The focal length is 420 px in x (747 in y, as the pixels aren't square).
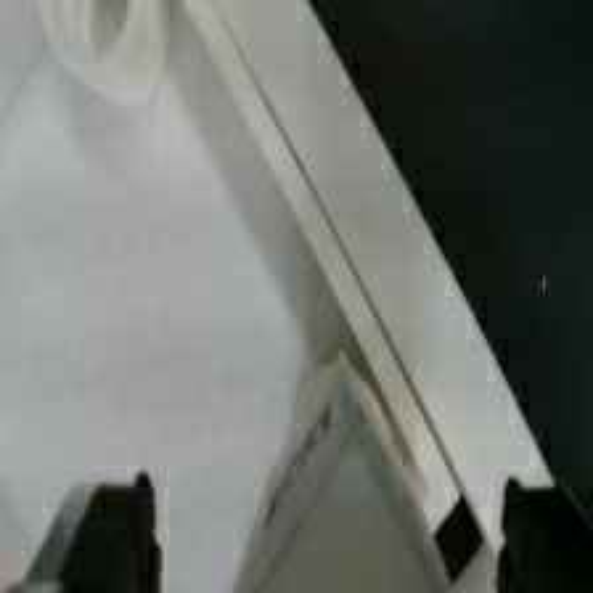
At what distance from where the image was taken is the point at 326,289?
15.0 centimetres

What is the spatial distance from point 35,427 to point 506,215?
0.584 ft

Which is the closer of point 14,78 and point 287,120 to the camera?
point 287,120

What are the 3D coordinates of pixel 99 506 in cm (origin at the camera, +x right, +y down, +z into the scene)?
(-3.7, 2.2, 7.7)

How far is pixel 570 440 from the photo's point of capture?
0.489 ft

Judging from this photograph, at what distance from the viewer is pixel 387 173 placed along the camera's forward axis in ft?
0.40

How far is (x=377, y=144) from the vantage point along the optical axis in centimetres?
12.3

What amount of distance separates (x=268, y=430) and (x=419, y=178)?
0.07 meters

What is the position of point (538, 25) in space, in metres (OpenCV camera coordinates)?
(0.083, -0.052, 0.146)

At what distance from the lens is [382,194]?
0.12 m

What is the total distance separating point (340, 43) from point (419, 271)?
5.7cm

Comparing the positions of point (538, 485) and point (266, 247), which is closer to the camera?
point (538, 485)

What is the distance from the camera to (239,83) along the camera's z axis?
125mm

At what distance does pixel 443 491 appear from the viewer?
0.13 meters

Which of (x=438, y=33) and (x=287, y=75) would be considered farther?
(x=438, y=33)

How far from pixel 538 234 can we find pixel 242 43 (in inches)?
4.26

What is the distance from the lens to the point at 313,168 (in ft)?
0.41

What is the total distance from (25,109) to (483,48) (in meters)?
0.17

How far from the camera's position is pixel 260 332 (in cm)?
15.2

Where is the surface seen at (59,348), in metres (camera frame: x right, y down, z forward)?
(-0.090, 0.012, 0.157)

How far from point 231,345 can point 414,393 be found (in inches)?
2.59
